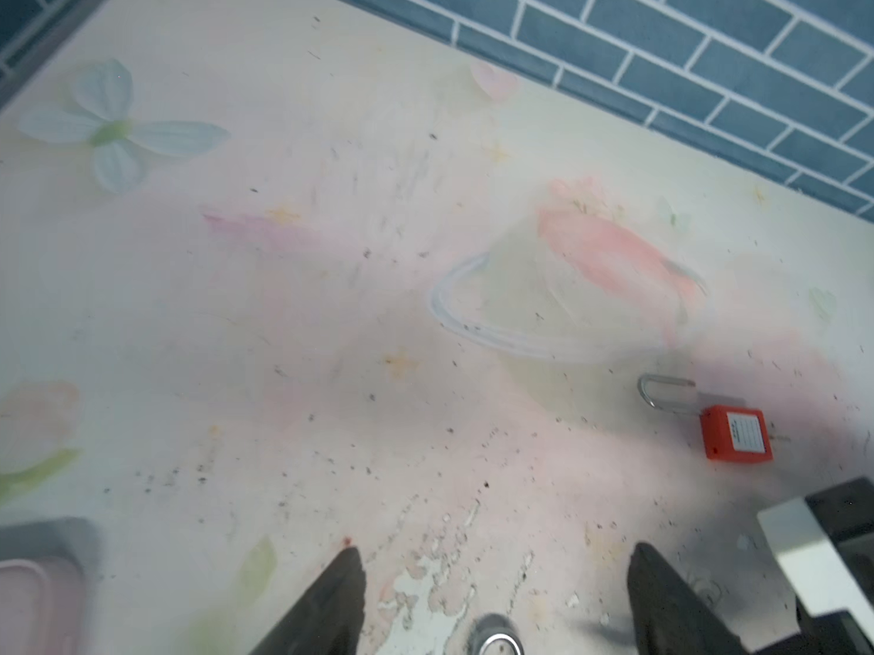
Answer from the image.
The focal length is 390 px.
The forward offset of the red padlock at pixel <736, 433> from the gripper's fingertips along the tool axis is 7.2 inches.
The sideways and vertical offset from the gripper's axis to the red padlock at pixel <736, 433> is 7.7 inches to the right and 4.6 inches down.
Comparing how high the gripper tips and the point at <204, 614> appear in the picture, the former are higher.
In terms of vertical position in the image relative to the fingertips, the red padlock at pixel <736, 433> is further up.
